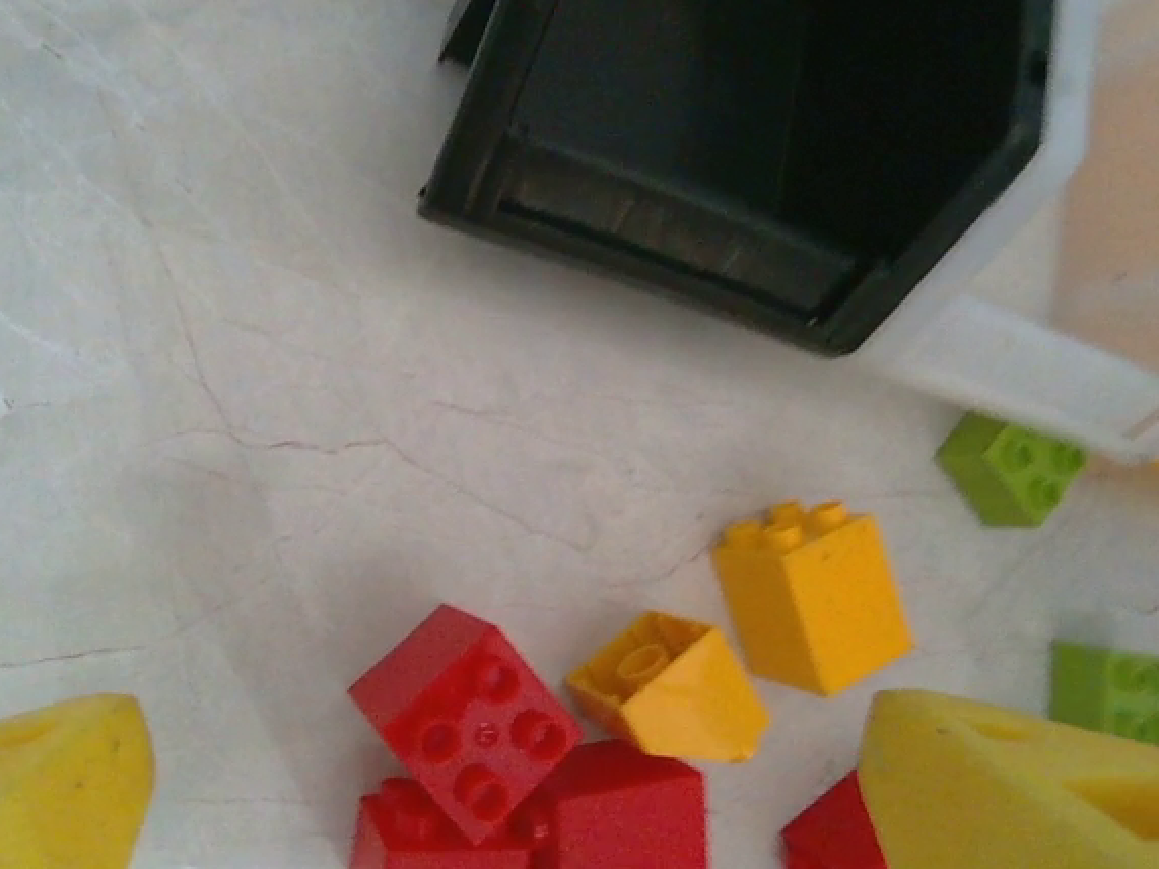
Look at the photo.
Input: In the real world, how long is the red lego @ (453, 699) (mm)? Reply in plain English.
Output: Looks like 45 mm.
Input: Which of these is closer to the viewer: the red lego @ (453, 699) or the green brick @ (1011, 472)? Reply in plain English.
Output: The red lego is the nearer one.
Input: gripper aperture needed for the red lego @ (453, 699) (mm)? Reply in plain English.
Output: Roughly 31 mm.
Input: What's the as-the-crow-flies distance from the green brick @ (1011, 472) to the red lego @ (453, 699) (mm)? Reply in plain English.
Output: That's roughly 191 mm.
